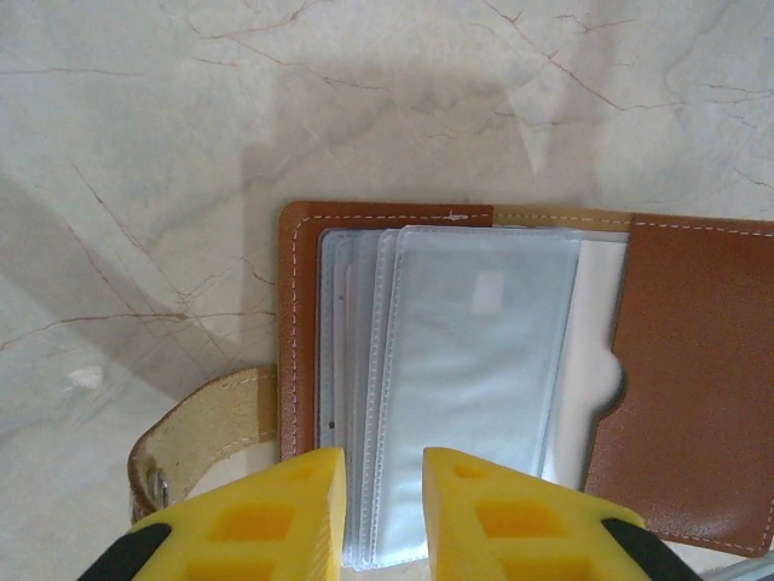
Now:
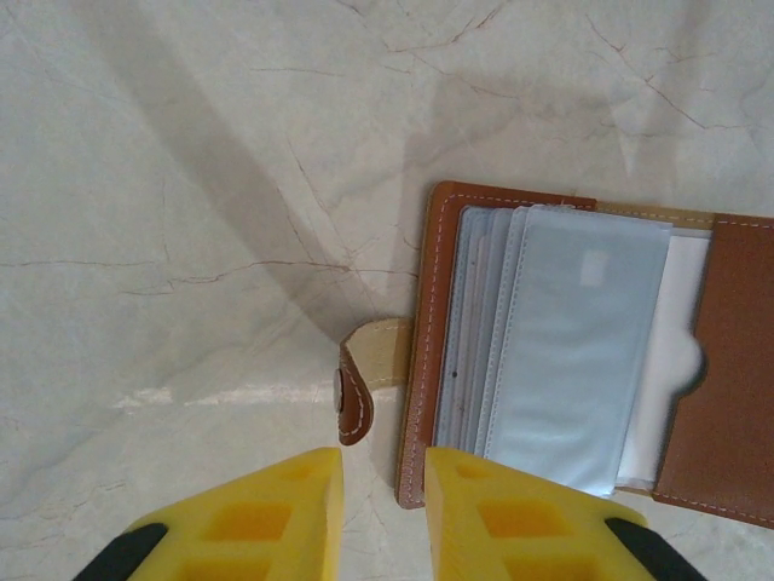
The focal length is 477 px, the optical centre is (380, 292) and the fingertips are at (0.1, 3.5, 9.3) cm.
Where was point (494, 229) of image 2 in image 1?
[361, 256]
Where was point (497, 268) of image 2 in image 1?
[369, 303]
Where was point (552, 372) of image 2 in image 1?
[446, 413]
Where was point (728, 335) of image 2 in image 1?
[649, 349]
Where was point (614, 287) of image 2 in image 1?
[515, 311]
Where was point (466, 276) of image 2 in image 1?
[333, 313]
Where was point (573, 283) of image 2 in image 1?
[464, 313]
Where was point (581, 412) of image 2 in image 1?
[486, 451]
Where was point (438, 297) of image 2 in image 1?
[302, 339]
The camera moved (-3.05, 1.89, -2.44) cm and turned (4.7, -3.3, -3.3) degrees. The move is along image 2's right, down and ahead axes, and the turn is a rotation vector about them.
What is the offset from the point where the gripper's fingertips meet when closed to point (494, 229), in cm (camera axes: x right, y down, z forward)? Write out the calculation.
In image 1: (361, 256)
Lens distortion: small
With the camera's turn undone = (361, 256) rotated by (-4.7, 3.3, 3.3) degrees = (389, 295)
Disparity in x = 389 - 494 = -105 px
Pixels from centre = 389 - 380 = 9 px
Depth = (focal length · move right - pixels from centre · move ahead) / disparity = (477 · (-3.05) - 9 · (-2.44)) / (-105) = (-1454.85 - (-21.96)) / (-105) = -1432.89 / (-105) = 13.6 cm
Right of the camera = (x - centre x) · depth / focal length = (494 - 380) · 13.6 / 477 = 3.3 cm
Down from the camera = (y - centre y) · depth / focal length = (229 - 292) · 13.6 / 477 = -1.8 cm
Offset = (right, down, depth) - fingertips = (3.3, -1.8, 13.6) - (0.1, 3.5, 9.3) = (3.2, -5.3, 4.3) cm
Between the fingers? no
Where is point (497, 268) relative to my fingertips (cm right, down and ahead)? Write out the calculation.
In image 1: (369, 303)
Lens distortion: small
With the camera's turn undone = (369, 303) rotated by (-4.7, 3.3, 3.3) degrees = (395, 342)
Disparity in x = 395 - 497 = -102 px
Pixels from centre = 395 - 380 = 15 px
Depth = (focal length · move right - pixels from centre · move ahead) / disparity = (477 · (-3.05) - 15 · (-2.44)) / (-102) = (-1454.85 - (-36.6)) / (-102) = -1418.25 / (-102) = 13.9 cm
Right of the camera = (x - centre x) · depth / focal length = (497 - 380) · 13.9 / 477 = 3.4 cm
Down from the camera = (y - centre y) · depth / focal length = (268 - 292) · 13.9 / 477 = -0.7 cm
Offset = (right, down, depth) - fingertips = (3.4, -0.7, 13.9) - (0.1, 3.5, 9.3) = (3.3, -4.2, 4.6) cm
Between the fingers? no
